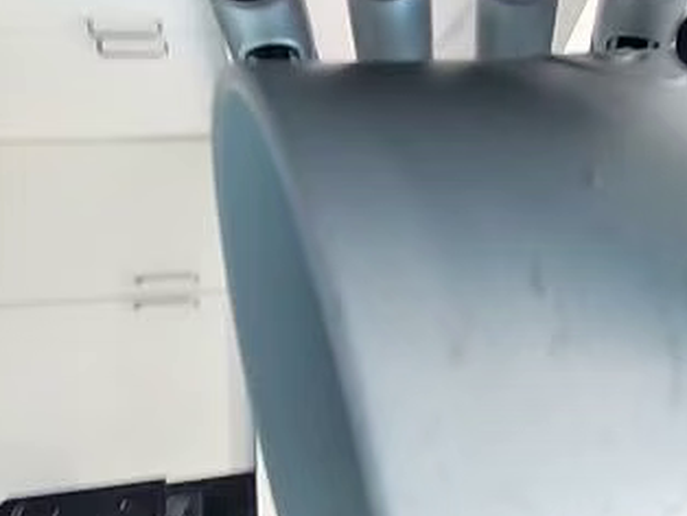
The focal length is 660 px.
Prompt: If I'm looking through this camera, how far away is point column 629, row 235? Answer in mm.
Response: 70 mm.

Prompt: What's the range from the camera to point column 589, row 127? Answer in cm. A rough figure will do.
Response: 8 cm.

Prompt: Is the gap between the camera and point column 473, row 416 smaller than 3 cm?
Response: No.

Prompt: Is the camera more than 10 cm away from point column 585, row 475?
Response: No.

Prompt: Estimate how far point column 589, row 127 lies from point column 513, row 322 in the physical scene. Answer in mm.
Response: 29 mm.

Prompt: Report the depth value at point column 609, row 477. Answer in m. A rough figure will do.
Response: 0.06 m.

